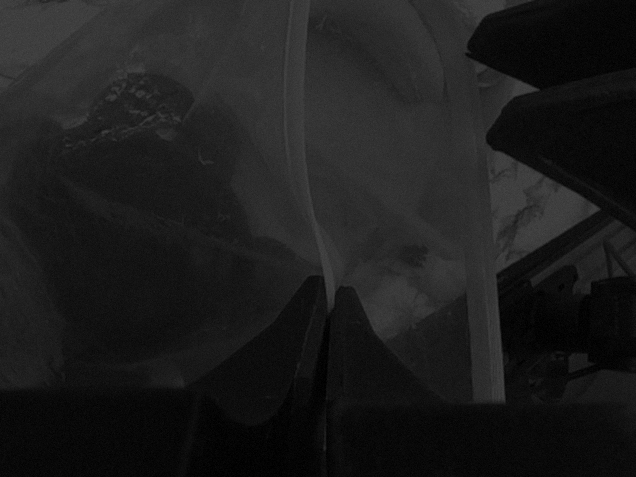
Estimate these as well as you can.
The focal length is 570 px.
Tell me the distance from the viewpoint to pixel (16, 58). 32.4cm
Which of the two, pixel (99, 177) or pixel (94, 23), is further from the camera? pixel (94, 23)
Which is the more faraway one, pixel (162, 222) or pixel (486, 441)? pixel (162, 222)
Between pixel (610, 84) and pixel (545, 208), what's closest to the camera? pixel (610, 84)
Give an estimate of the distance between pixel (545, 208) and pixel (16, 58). 55.5cm
